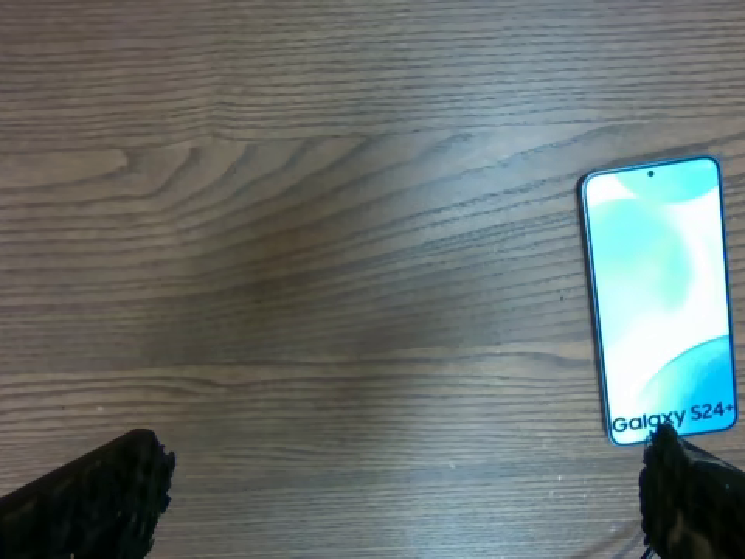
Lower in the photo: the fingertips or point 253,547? point 253,547
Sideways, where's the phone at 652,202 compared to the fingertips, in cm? 13.1 right
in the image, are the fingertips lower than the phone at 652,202 yes
